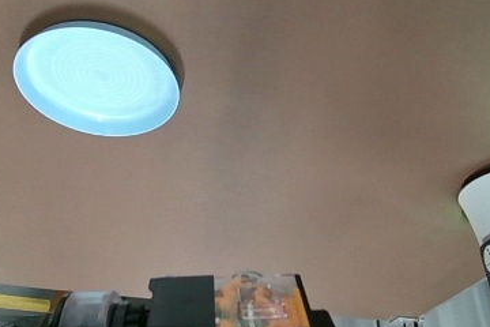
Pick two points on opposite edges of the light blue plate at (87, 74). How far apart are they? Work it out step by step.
True size ≈ 18.7 cm
Edge pixels: (18, 52), (177, 105)
Size in the image = √((177 - 18)² + (105 - 52)²) = 168 px
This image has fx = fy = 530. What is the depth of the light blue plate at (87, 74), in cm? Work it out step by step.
Depth = focal length × true size / size in the image = 530 × 18.7 / 168 = 59.0 cm
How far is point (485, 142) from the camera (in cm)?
69.7
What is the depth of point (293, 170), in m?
0.772
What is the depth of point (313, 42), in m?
0.560
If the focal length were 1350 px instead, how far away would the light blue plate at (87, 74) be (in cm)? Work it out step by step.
Depth = focal length × true size / size in the image = 1350 × 18.7 / 168 = 150.3 cm
